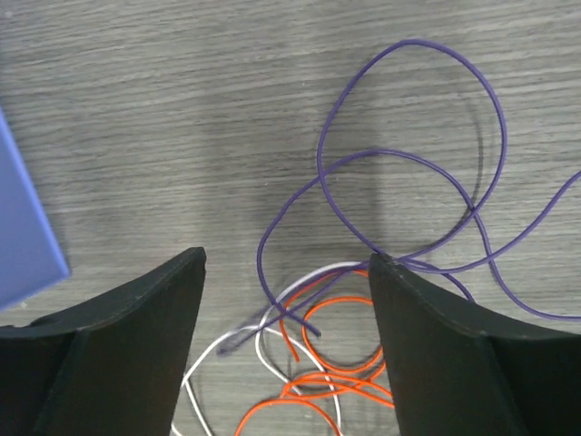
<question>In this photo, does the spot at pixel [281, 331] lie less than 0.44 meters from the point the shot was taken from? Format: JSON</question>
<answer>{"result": true}</answer>
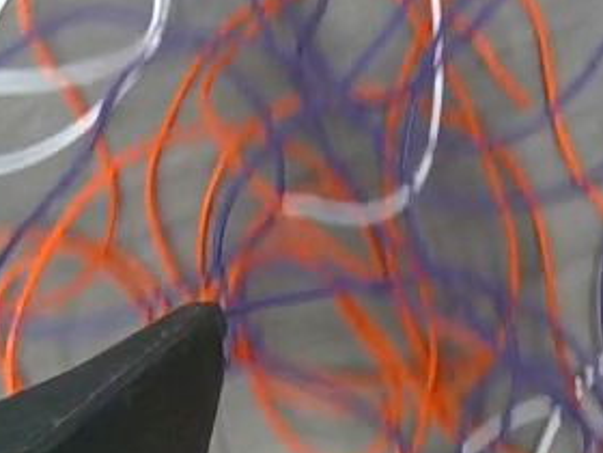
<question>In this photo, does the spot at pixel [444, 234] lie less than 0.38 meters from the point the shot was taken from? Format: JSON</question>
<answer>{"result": true}</answer>
